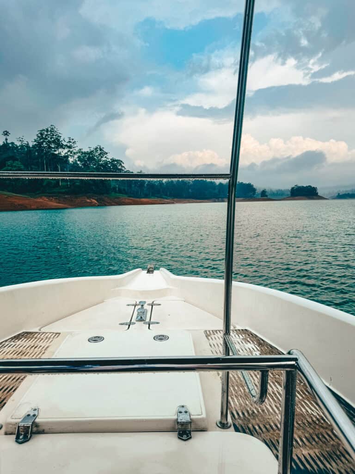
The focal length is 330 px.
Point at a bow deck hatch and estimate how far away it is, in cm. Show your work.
Position in the image: (115, 389)
Endpoints: (17, 404), (198, 377)
Size in the image = √((198 − 17)² + (404 − 377)²) = 183 px
Real size ≈ 61.3 cm
Distance from the camera = focal length × real size ÷ size in the image = 330 × 61.3 ÷ 183 = 110.5 cm
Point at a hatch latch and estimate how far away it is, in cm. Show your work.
Position in the image: (26, 426)
Endpoints: (18, 442), (35, 407)
Size in the image = √((35 − 18)² + (442 − 407)²) = 39 px
Real size ≈ 11.9 cm
Distance from the camera = focal length × real size ÷ size in the image = 330 × 11.9 ÷ 39 = 100.7 cm
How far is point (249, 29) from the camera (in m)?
0.90
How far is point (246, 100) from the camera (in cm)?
93.6
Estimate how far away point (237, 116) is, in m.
0.96
